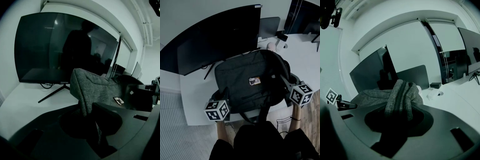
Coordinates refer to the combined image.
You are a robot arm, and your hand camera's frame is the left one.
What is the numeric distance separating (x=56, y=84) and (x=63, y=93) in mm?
135

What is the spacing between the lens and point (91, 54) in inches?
9.16

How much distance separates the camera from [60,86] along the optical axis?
1.297 feet

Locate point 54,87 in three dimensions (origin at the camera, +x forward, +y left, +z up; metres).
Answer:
(0.373, 0.212, -0.059)

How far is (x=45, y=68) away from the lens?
21.5 cm

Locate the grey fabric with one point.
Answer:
(87, 84)

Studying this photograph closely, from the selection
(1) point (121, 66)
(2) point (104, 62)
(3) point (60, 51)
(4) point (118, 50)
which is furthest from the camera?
(1) point (121, 66)

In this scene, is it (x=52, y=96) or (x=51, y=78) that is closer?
(x=51, y=78)

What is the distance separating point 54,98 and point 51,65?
0.658 feet

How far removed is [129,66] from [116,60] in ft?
2.319

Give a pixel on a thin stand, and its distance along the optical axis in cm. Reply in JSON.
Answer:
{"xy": [51, 93], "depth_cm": 30.7}

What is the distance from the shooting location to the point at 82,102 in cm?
8.6

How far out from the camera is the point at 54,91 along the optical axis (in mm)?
327

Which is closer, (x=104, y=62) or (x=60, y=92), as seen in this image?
(x=104, y=62)

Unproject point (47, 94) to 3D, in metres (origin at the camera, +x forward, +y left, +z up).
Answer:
(0.298, 0.231, -0.099)

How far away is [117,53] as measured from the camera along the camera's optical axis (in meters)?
0.698

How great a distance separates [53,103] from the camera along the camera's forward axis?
0.254 metres

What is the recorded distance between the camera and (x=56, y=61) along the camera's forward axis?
0.212 m

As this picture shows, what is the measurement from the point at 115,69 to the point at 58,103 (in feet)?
3.886
